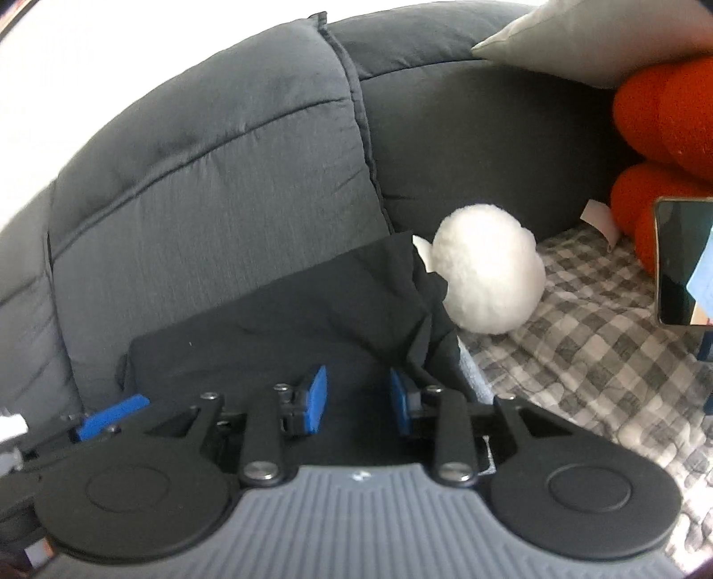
- Which is closer: the point at column 577, row 347, the point at column 369, row 55?
- The point at column 577, row 347.
- Given the point at column 535, row 372 and the point at column 293, row 25, return the one closer to the camera.
- The point at column 535, row 372.
- Checking: how far is the point at column 542, row 319 from my camera right now? No need to be exact.
- About 25 cm.
- From the camera, how far is the point at column 285, row 155? No need to be exact.
- About 34 cm.
- Estimate the distance that separates the point at column 369, row 55 and the point at column 285, row 155. No need to be exact.
- About 21 cm.
- need distance the point at column 535, row 372 to the point at column 542, row 319
No need to be exact.
- About 5 cm.
